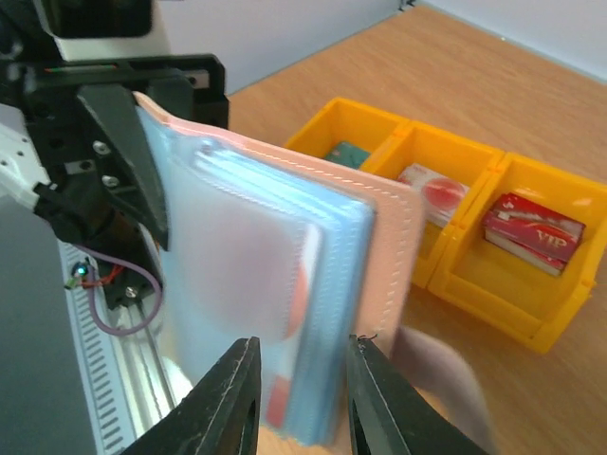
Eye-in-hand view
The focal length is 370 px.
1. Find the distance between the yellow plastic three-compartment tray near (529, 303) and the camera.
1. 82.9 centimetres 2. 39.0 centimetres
2.
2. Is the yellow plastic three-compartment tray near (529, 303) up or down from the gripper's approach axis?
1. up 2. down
2.
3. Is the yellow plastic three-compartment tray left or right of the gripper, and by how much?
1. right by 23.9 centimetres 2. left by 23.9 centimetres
1.
